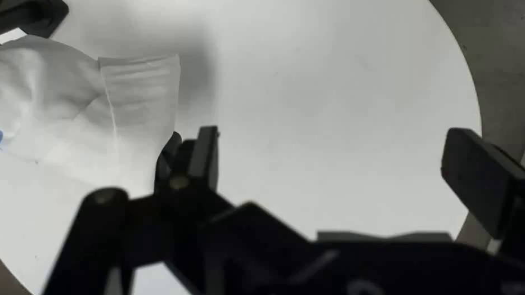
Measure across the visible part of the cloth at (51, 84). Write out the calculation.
True size ≈ 13.8 cm
Endpoints: (41, 163), (57, 42)
Size in pixels = √((57 - 41)² + (163 - 42)²) = 122 px
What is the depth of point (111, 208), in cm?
10.2
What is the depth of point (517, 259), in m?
0.085
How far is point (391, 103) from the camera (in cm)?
65.3
